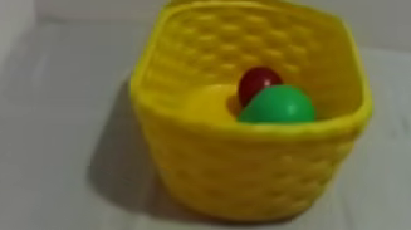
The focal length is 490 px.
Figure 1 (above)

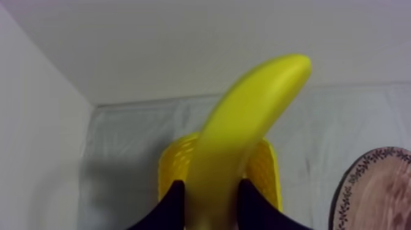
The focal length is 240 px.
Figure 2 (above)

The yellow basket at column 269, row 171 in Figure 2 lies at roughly 37.5 centimeters from the camera.
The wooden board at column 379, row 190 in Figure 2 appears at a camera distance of 39.1 centimeters.
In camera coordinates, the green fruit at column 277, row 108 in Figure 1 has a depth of 42.5 centimeters.
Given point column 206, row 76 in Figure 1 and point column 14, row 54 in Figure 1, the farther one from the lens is point column 14, row 54 in Figure 1.
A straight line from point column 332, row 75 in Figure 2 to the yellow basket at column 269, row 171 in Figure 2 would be 28.9 centimeters long.
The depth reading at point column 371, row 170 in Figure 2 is 41.0 centimeters.
